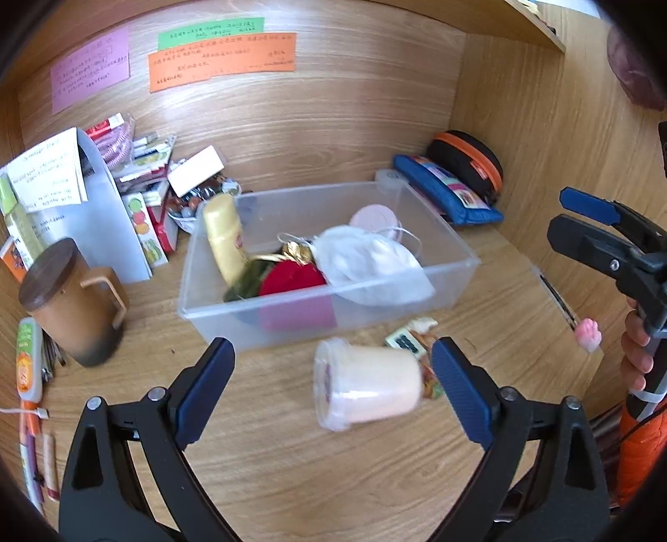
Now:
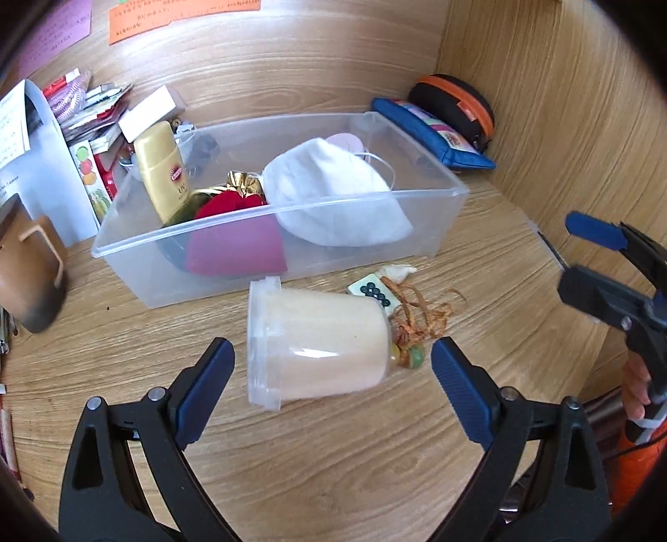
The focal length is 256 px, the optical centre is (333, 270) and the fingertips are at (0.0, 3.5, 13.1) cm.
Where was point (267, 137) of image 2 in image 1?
[309, 203]
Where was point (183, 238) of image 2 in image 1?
[259, 308]
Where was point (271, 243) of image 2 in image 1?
[329, 309]
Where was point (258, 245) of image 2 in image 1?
[317, 310]
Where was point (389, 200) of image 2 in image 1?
[420, 275]
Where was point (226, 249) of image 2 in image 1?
[295, 315]
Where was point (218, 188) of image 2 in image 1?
[278, 256]
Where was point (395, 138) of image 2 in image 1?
[420, 207]
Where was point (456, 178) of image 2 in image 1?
[471, 249]
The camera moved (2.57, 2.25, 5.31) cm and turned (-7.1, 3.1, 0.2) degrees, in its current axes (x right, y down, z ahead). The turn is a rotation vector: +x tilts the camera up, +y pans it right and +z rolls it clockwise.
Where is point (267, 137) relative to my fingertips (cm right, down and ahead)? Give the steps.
In image 1: (309, 203)
Lens distortion: too large to triangulate
Depth ≈ 23.9 cm
Right of the camera ≈ -6.9 cm
Down from the camera ≈ -14.0 cm
From the fingertips = (right, down, depth) - fingertips = (-6.9, -14.0, 23.9) - (0.0, 3.5, 13.1) = (-6.9, -17.5, 10.8) cm
Between the fingers? no
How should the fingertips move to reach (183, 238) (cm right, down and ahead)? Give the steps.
In image 1: (259, 308)
Lens distortion: too large to triangulate
Depth ≈ 12.4 cm
Right of the camera ≈ -8.3 cm
Down from the camera ≈ -1.7 cm
From the fingertips = (right, down, depth) - fingertips = (-8.3, -1.7, 12.4) - (0.0, 3.5, 13.1) = (-8.3, -5.2, -0.7) cm
Between the fingers? no
